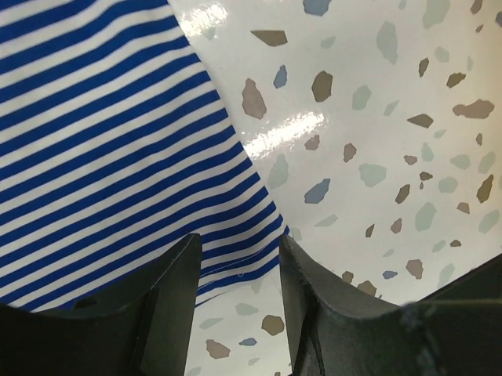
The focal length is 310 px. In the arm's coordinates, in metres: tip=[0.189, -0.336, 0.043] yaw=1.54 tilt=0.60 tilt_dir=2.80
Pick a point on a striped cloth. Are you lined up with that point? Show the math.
Striped cloth: at (124, 160)
Spot straight below the gripper: (230, 218)
Error right in the picture ≈ -0.054 m
Error up in the picture ≈ 0.036 m
Picture right, in the arm's axes = (cos(yaw), sin(yaw)) = (cos(1.54), sin(1.54)) = (0.031, 1.000)
Picture up, in the arm's axes = (-sin(yaw), cos(yaw)) = (-1.000, 0.031)
Move = error right × picture right + error up × picture up = -0.054 × (0.031, 1.000) + 0.036 × (-1.000, 0.031) = (-0.038, -0.053) m
Goal = tip + move = (0.189, -0.336) + (-0.038, -0.053) = (0.151, -0.389) m
Distance to move = √((-0.038)² + (-0.053)²) = 0.065 m
Lined up (within 0.02 m)? 0.065 ≥ 0.02, so no
